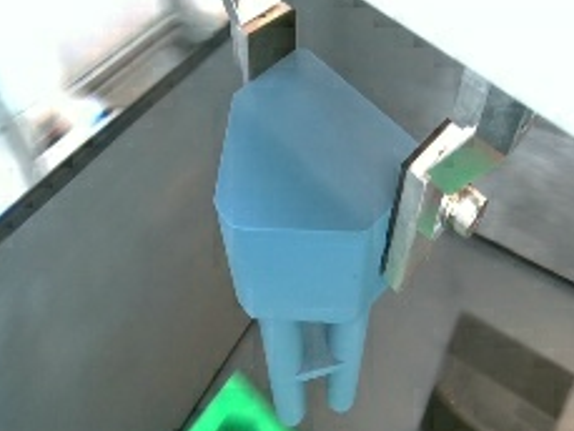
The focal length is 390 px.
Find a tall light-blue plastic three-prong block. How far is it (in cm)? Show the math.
Position in the image: (309, 166)
Opposite edges: (222, 222), (379, 255)
Apparent size = sqrt((379 - 222)**2 + (255 - 222)**2) = 160 px
Physical size ~ 5.6 cm
Distance from the camera = focal length * physical size / apparent size = 390 * 5.6 / 160 = 13.7 cm
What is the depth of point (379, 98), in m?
0.558
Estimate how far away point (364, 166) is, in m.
0.142
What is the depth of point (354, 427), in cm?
40.9
